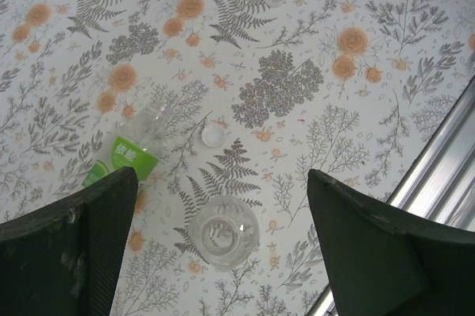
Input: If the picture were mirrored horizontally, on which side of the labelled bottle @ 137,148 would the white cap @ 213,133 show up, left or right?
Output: Left.
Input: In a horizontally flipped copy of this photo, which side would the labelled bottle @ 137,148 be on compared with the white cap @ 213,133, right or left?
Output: Right.
